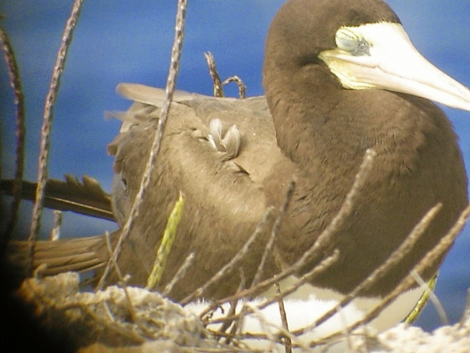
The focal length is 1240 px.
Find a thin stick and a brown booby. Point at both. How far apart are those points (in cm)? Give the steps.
Thin stick: pixel (162, 112), depth ≈ 82.7 cm
Brown booby: pixel (301, 141), depth ≈ 89.5 cm
Gap in the image plane ≈ 9.2 cm
Depth gap = 89.5 - 82.7 = 6.8 cm
Straight-line distance = √(gap in the image plane² + depth gap²) = √(9.2² + 6.8²) = 11.4 cm
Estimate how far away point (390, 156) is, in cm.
87.1
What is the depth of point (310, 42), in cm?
90.5
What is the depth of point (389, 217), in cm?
86.1
